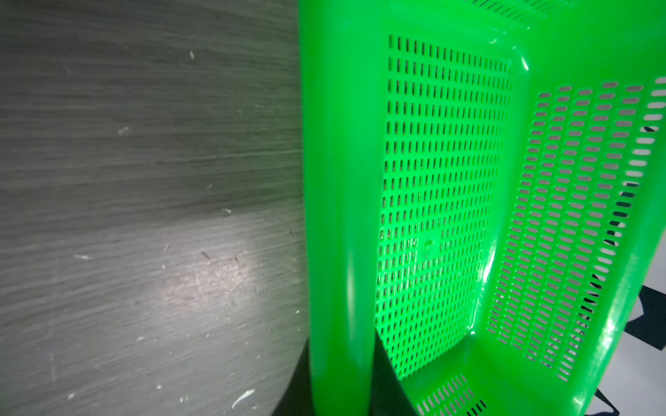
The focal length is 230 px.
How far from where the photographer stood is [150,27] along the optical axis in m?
0.10

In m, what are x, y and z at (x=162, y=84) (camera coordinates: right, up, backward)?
(-0.078, 0.048, -0.102)

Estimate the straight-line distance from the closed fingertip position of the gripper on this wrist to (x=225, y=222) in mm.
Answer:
81

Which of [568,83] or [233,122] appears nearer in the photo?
[233,122]

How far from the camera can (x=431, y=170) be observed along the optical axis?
6.58 inches

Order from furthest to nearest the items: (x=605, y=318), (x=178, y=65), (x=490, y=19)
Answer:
(x=605, y=318) > (x=490, y=19) > (x=178, y=65)

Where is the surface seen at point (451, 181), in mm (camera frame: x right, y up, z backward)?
(88, 14, -181)

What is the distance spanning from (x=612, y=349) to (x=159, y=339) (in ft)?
1.04

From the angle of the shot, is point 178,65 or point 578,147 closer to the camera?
point 178,65

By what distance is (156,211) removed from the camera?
0.370ft

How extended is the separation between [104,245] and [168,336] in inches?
2.28

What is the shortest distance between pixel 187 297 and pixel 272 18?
0.14 meters

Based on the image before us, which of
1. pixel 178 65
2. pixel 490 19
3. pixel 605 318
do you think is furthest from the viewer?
pixel 605 318

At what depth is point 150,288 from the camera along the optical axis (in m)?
0.12

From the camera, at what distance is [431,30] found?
5.59 inches

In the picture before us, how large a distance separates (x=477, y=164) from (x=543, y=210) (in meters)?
0.07

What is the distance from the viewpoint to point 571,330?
0.19 m

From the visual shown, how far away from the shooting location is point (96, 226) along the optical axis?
0.10m

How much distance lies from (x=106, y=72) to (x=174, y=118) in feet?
0.09

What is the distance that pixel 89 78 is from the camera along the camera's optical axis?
0.09 meters

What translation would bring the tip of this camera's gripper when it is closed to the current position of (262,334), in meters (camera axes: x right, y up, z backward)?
(-0.051, -0.034, -0.061)

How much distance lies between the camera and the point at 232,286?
0.14 meters

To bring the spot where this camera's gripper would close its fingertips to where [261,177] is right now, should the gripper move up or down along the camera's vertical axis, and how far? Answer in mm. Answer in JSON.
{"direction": "up", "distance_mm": 63}

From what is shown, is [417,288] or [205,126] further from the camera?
[417,288]

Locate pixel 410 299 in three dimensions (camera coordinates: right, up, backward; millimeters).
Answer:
(58, -74, -188)

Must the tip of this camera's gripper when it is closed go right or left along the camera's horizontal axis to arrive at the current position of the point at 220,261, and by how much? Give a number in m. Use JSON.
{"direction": "left", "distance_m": 0.067}

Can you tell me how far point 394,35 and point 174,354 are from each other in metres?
0.21
